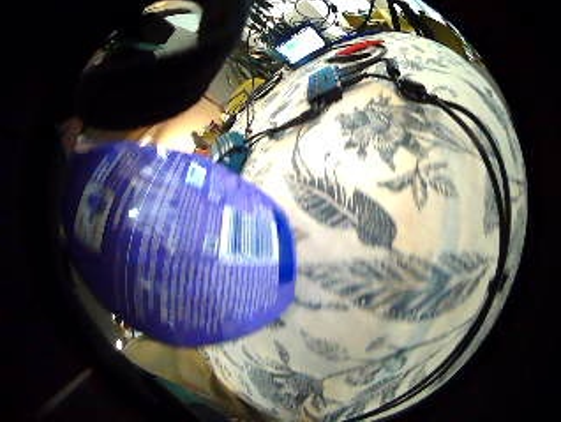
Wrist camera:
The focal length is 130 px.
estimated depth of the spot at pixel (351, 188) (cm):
7.6
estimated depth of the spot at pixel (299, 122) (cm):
12.6
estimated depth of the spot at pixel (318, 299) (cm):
6.9
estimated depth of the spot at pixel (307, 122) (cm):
12.5
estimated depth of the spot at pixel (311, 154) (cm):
10.9
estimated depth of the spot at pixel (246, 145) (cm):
18.9
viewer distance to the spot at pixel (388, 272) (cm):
4.9
